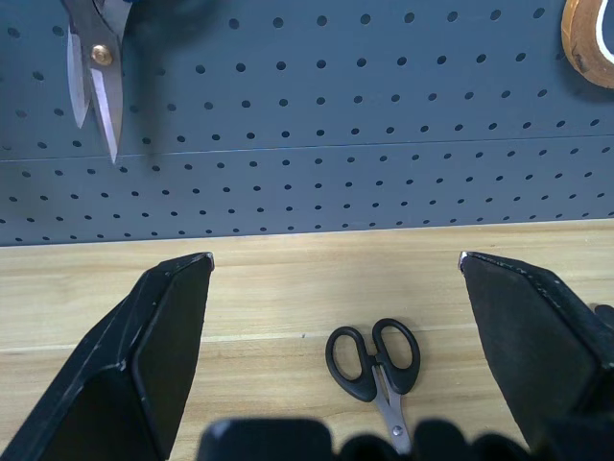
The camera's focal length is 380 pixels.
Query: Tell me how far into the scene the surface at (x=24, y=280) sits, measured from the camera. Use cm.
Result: 30.6
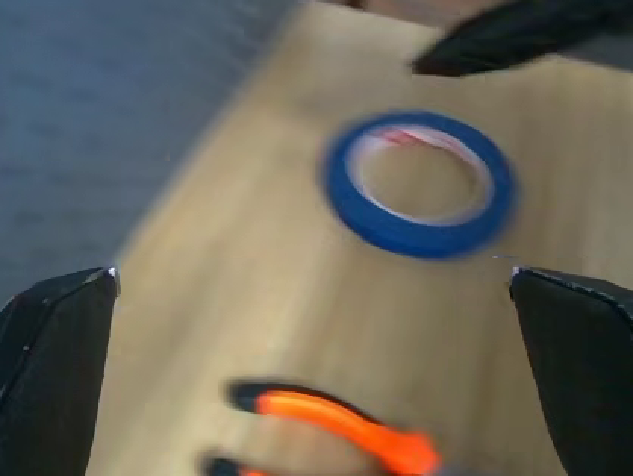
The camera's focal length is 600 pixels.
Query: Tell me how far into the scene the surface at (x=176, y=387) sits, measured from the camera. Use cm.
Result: 27.1
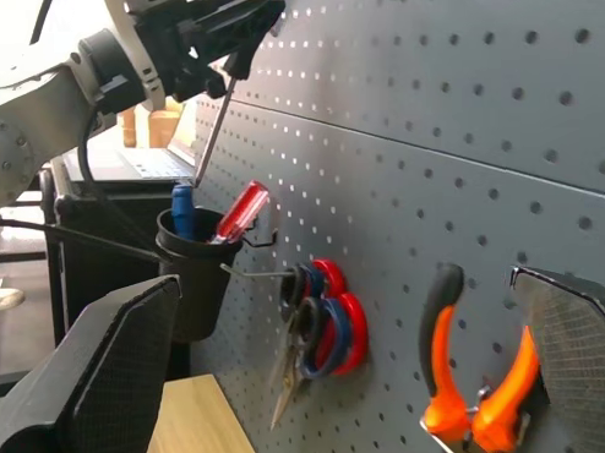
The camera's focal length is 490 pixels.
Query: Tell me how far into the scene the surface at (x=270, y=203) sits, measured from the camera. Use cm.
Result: 48.0
